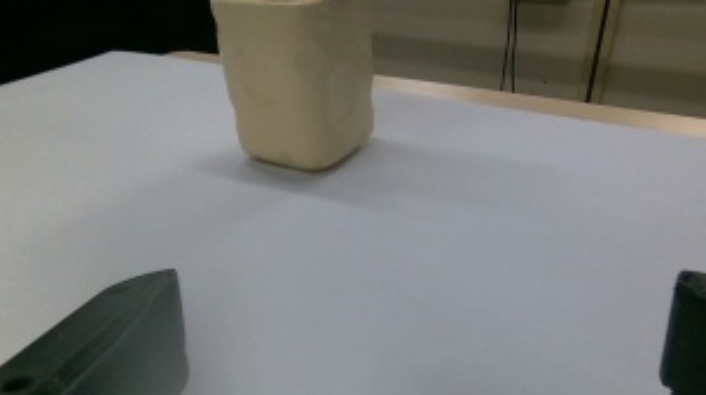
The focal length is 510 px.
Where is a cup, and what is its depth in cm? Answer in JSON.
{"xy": [298, 71], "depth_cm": 30.3}
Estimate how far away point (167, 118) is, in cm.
44.7
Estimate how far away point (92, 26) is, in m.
0.976
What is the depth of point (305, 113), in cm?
31.8
